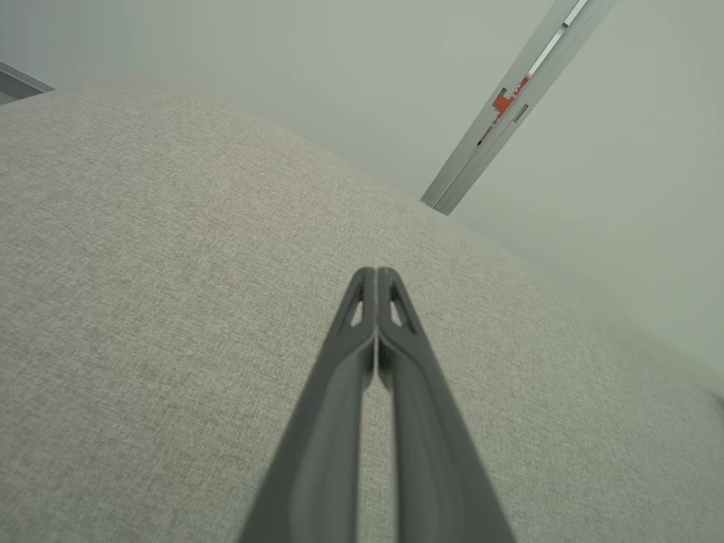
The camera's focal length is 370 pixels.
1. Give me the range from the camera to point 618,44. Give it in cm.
56.1 centimeters.
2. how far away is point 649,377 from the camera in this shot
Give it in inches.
15.4 inches.
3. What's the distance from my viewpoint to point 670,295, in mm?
810 millimeters.
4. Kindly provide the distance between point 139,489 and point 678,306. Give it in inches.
41.8 inches.
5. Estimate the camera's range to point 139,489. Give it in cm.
14.3 centimeters.
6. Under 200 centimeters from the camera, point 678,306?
Yes.
